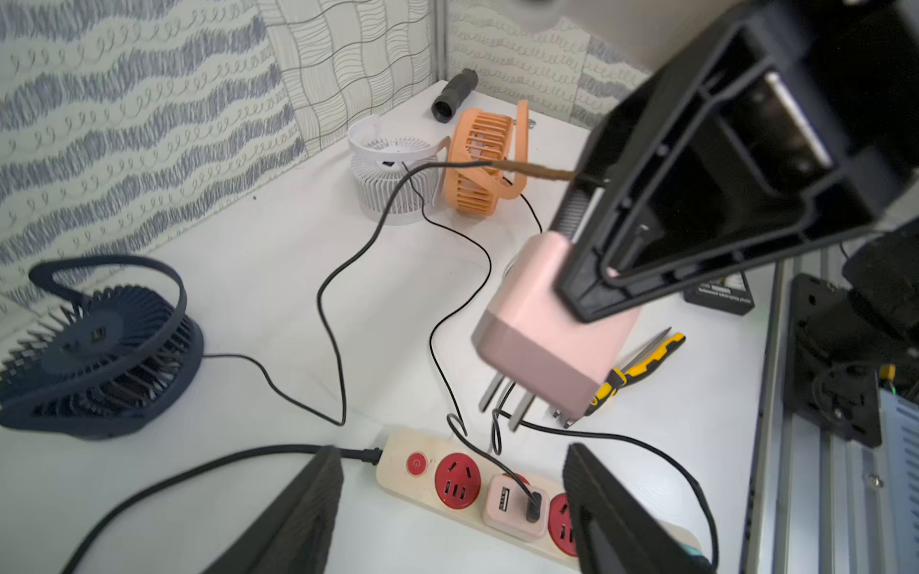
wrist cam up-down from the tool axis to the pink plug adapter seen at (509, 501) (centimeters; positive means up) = -16.9
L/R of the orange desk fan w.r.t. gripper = right
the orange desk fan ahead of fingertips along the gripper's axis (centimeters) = 36.5
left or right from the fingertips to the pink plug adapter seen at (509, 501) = right
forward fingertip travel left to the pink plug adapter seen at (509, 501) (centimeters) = 8.9
